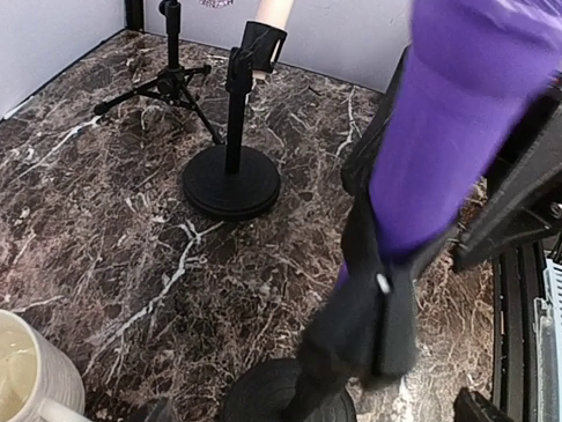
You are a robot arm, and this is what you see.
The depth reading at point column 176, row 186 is 18 inches.
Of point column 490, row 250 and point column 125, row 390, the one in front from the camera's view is point column 490, row 250.
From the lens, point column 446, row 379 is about 13 inches away.
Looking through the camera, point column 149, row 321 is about 13 inches away.
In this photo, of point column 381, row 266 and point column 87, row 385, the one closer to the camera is point column 381, row 266.
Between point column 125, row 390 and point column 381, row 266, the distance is 10 inches.
